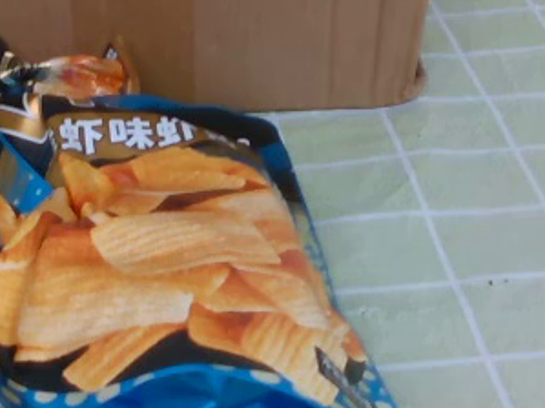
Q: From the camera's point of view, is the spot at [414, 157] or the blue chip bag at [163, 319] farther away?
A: I think the spot at [414, 157].
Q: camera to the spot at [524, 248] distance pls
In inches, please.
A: 17.1 inches.
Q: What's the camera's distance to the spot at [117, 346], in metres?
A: Looks like 0.282 metres.
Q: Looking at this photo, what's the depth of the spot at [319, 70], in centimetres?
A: Around 49.2 centimetres.
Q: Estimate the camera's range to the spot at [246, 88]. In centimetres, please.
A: Maybe 49.3 centimetres.
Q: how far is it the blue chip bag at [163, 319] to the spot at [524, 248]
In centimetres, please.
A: My estimate is 19.3 centimetres.
